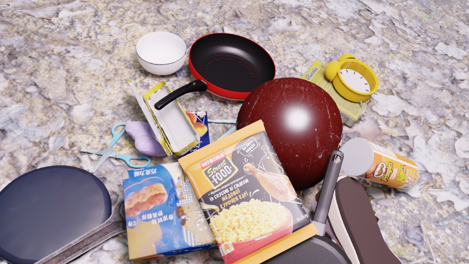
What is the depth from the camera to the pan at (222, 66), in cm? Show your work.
Edge pixels: (156, 106), (275, 66)
True span across the line of sight ≈ 28.9 cm
Apparent span = √((275 - 156)² + (106 - 66)²) = 126 px
Focal length ≈ 420 px
Distance from the camera = focal length × true span / apparent span = 420 × 28.9 / 126 = 96.3 cm
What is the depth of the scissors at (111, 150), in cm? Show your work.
Edge pixels: (83, 152), (124, 123)
True span across the line of sight ≈ 10.3 cm
Apparent span = √((124 - 83)² + (152 - 123)²) = 50 px
Distance from the camera = focal length × true span / apparent span = 420 × 10.3 / 50 = 86.5 cm
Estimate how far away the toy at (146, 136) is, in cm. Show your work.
Edge pixels: (125, 122), (166, 155)
True span across the line of sight ≈ 10.8 cm
Apparent span = √((166 - 125)² + (155 - 122)²) = 53 px
Distance from the camera = focal length × true span / apparent span = 420 × 10.8 / 53 = 85.6 cm
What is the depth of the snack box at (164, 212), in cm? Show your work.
Edge pixels: (156, 165), (175, 255)
True span across the line of sight ≈ 16.5 cm
Apparent span = √((175 - 156)² + (255 - 165)²) = 92 px
Distance from the camera = focal length × true span / apparent span = 420 × 16.5 / 92 = 75.3 cm
